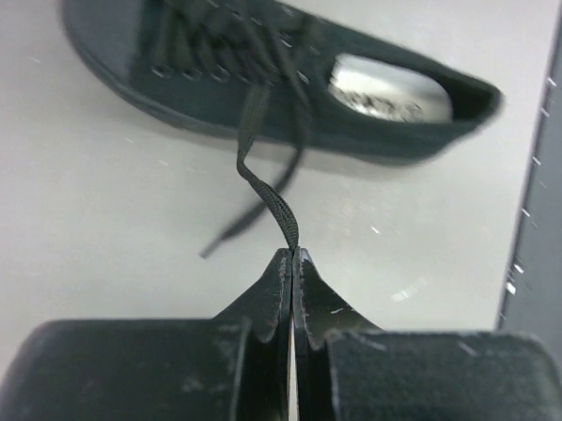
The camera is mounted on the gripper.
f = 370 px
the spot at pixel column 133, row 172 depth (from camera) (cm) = 25.2
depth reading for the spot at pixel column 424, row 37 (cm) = 25.0
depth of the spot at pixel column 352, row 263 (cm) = 25.9
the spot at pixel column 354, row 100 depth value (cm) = 23.2
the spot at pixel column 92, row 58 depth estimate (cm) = 21.4
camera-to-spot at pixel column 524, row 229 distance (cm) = 25.7
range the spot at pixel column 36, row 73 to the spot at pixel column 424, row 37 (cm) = 26.4
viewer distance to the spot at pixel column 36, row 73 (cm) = 24.7
